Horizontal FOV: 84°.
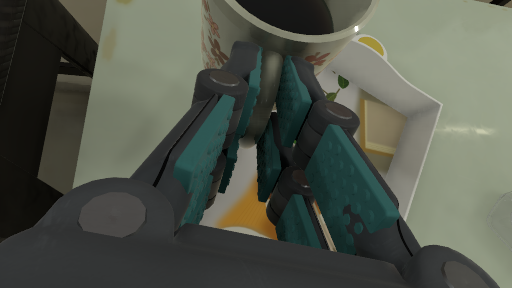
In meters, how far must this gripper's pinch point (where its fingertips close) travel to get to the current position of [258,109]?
0.005

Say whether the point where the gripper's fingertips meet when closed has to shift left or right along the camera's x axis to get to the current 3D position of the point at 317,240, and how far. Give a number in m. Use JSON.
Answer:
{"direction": "right", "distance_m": 0.017}

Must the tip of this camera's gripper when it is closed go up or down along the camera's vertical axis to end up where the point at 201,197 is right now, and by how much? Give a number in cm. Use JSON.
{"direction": "down", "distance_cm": 2.9}

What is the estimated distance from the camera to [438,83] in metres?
0.469

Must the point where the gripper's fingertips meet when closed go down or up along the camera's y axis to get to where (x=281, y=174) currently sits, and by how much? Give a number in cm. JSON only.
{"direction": "down", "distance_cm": 2.5}

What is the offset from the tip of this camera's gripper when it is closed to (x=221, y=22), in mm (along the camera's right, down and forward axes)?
(-17, -43, 3)

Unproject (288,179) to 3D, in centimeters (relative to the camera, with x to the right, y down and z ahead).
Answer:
(1.2, 1.3, 10.4)

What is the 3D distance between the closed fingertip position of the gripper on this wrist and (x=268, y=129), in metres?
0.009

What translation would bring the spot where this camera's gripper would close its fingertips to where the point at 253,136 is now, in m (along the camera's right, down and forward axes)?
(-0.002, 0.009, 0.006)

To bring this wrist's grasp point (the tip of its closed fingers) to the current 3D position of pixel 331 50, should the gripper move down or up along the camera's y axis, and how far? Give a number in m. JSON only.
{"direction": "up", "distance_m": 0.031}

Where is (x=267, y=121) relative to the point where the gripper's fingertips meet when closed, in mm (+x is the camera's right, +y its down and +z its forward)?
(4, 3, 2)

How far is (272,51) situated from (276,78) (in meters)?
0.015

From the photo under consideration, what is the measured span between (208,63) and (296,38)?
76 mm

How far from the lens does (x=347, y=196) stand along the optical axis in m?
0.070

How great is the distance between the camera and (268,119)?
0.130 metres

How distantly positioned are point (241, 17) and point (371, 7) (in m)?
0.063

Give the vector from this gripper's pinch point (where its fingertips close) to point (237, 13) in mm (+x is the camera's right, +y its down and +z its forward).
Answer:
(-9, -41, -11)

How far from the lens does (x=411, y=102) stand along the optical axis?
1.367 ft

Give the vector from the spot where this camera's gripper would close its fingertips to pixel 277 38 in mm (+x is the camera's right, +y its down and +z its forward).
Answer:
(8, -32, -8)

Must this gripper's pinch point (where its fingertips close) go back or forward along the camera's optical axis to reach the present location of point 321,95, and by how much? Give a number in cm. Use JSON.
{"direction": "back", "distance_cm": 2.8}
